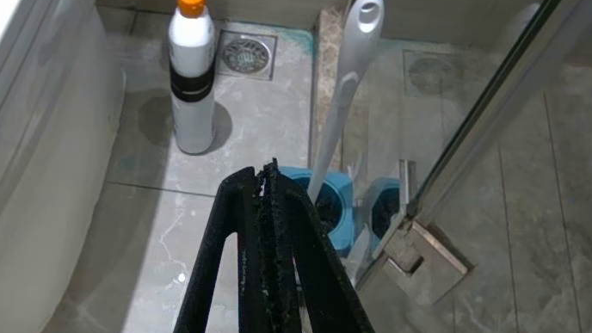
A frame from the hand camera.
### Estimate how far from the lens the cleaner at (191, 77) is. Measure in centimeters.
68.5 centimeters

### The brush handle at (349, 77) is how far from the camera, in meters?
0.444 meters

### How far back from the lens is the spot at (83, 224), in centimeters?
73.0 centimeters

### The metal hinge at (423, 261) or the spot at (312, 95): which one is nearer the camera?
the metal hinge at (423, 261)

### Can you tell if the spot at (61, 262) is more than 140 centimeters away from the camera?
no

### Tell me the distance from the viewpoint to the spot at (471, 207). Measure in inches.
15.5 inches

